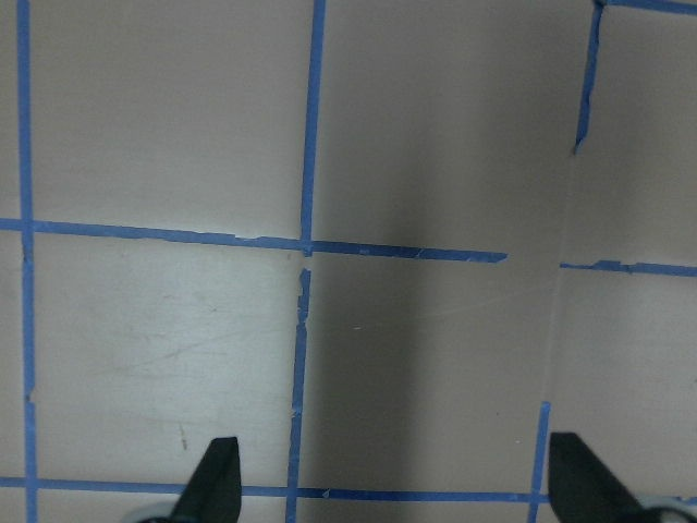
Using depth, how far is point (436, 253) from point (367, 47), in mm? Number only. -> 194
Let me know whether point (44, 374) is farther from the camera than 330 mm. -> Yes
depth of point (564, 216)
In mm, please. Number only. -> 473
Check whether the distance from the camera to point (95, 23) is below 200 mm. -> No
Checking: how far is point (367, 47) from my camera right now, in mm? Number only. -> 442
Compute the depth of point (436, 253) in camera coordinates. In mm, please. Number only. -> 471
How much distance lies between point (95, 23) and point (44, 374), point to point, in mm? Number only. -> 318
